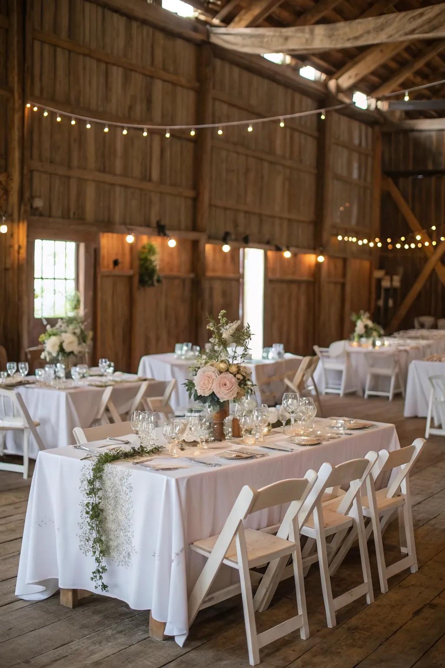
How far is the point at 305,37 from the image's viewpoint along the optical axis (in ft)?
37.0

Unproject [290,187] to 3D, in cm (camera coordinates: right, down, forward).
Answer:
(132, -281, 1463)

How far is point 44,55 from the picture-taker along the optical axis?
369 inches

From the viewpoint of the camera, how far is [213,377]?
161 inches

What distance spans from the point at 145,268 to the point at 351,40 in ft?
14.5

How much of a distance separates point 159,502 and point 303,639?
2.99 ft

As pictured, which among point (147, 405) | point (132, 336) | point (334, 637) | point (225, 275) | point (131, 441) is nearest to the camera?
point (334, 637)

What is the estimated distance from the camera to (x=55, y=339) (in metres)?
6.95

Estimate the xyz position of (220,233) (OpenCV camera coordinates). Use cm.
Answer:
(-3, -168, 1273)

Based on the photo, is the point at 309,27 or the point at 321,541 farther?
the point at 309,27

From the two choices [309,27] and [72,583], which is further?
[309,27]

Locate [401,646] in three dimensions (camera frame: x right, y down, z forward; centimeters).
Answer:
(81, 141, 342)

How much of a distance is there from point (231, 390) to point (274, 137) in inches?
422

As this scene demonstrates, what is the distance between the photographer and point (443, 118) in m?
17.4

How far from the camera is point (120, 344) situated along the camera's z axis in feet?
35.7

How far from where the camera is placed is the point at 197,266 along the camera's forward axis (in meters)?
12.1

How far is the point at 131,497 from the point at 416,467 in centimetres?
414

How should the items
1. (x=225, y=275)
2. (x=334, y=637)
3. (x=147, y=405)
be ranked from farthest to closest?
1. (x=225, y=275)
2. (x=147, y=405)
3. (x=334, y=637)

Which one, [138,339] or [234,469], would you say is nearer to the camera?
[234,469]

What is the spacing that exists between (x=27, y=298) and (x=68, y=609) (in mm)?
5960

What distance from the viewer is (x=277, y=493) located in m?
3.20

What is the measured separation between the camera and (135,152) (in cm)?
1090

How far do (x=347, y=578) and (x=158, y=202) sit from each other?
808 centimetres
